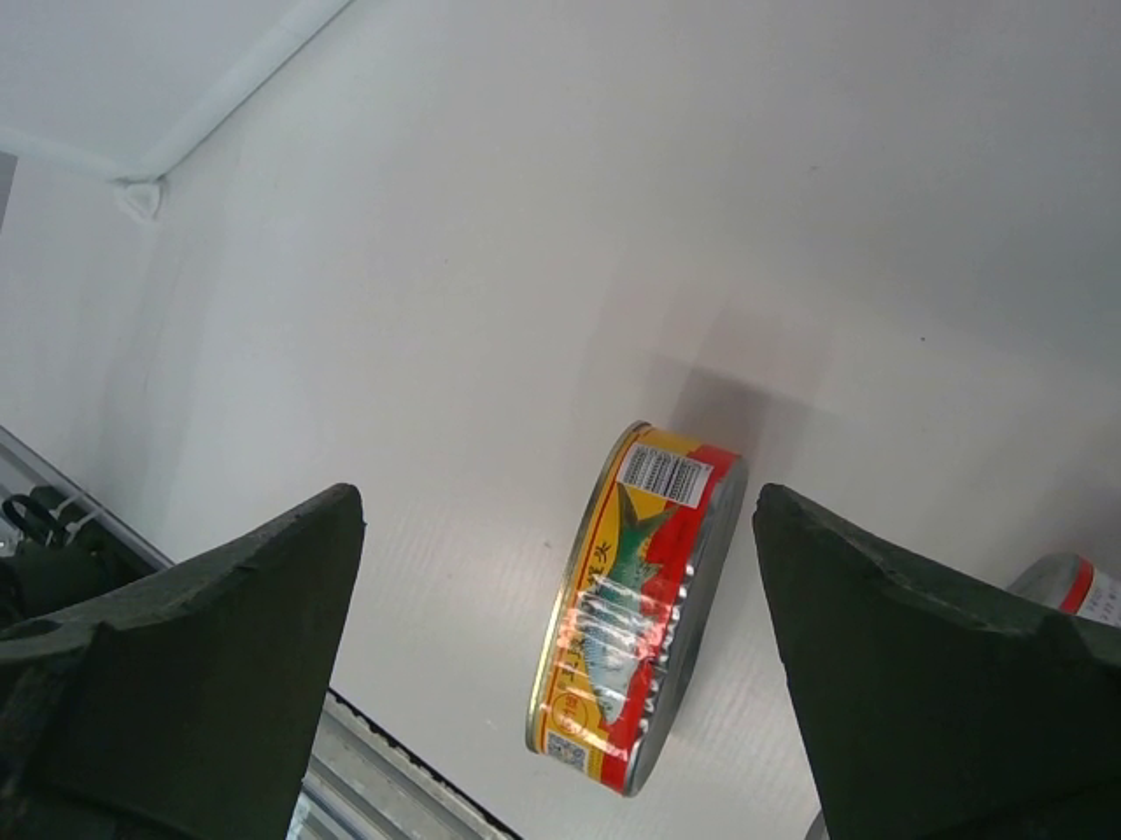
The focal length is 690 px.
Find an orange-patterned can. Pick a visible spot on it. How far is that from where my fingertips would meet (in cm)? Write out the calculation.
Where the fingertips would meet: pixel (557, 497), depth ≈ 14.9 cm
Orange-patterned can: pixel (636, 594), depth ≈ 24.1 cm
Forward = object depth - fingertip depth = 24.1 - 14.9 = 9.2 cm
Right of the fingertips ≈ 2.7 cm
Down from the fingertips ≈ 4.5 cm
Straight-line distance = sqrt(forward^2 + right^2 + down^2) = sqrt(9.2^2 + 2.7^2 + 4.5^2) = 10.6 cm
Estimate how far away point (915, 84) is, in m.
0.267
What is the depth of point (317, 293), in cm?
39.7
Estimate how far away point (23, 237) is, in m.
0.529
